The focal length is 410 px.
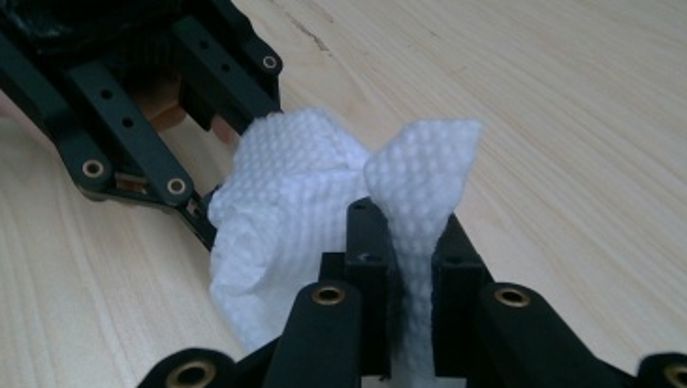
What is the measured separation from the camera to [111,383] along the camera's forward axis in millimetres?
157

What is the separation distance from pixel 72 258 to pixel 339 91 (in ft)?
0.57

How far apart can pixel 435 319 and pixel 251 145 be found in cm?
8.5

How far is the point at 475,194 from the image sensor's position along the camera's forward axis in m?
0.21

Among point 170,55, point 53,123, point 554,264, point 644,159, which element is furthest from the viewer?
point 644,159

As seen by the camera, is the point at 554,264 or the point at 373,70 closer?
the point at 554,264

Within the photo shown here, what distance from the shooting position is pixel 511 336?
58 mm

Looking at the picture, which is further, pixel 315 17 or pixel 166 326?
pixel 315 17

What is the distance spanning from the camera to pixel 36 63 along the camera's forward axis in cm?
12.6

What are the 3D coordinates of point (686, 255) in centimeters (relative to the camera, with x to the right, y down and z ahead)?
(16.8, 3.0, 19.4)

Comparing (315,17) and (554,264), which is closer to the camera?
(554,264)

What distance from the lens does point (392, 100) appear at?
261mm

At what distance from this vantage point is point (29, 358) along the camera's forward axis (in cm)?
16.2

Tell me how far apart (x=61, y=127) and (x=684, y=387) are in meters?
0.15

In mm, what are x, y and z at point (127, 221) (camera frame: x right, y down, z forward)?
(-105, 13, 202)

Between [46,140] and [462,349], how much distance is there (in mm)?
144

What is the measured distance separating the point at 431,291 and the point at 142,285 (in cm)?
14.8

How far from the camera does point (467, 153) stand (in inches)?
3.22

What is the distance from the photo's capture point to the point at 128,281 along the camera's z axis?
183 millimetres

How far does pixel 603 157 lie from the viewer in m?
0.23

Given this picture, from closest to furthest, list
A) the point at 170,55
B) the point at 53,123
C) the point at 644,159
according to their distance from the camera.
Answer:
the point at 53,123 → the point at 170,55 → the point at 644,159

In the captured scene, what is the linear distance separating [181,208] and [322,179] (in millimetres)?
53

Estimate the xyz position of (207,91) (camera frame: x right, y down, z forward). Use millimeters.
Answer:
(-51, -39, 155)
